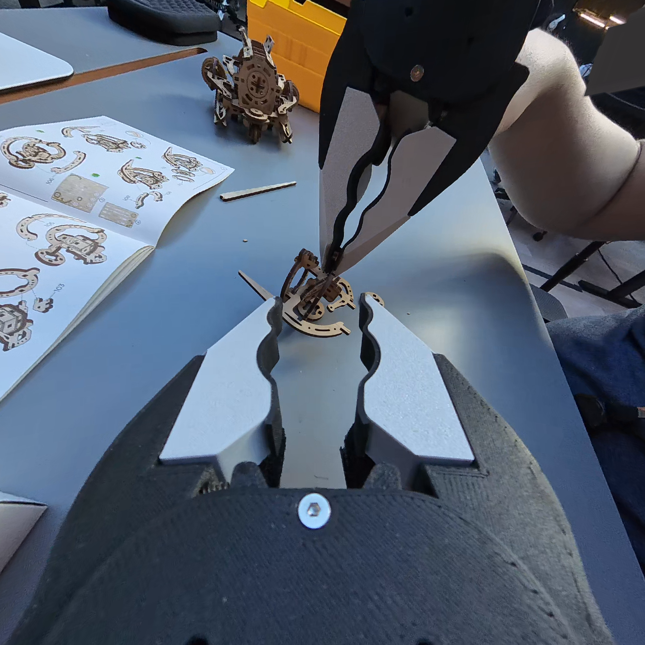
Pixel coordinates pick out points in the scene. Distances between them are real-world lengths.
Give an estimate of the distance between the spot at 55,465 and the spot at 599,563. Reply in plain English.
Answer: Taking depth into account, the spot at 55,465 and the spot at 599,563 are 30.4 centimetres apart.
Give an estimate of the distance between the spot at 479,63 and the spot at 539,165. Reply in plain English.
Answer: Taking depth into account, the spot at 479,63 and the spot at 539,165 are 20.2 centimetres apart.
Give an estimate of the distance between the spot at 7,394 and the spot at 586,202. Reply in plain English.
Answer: Taking depth into account, the spot at 7,394 and the spot at 586,202 are 49.0 centimetres apart.
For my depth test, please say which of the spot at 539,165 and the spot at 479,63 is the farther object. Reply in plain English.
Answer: In terms of distance to the camera, between the spot at 539,165 and the spot at 479,63 the larger belongs to the spot at 539,165.
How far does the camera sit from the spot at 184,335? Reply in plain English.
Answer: The estimated depth of the spot at 184,335 from the camera is 17.3 centimetres.
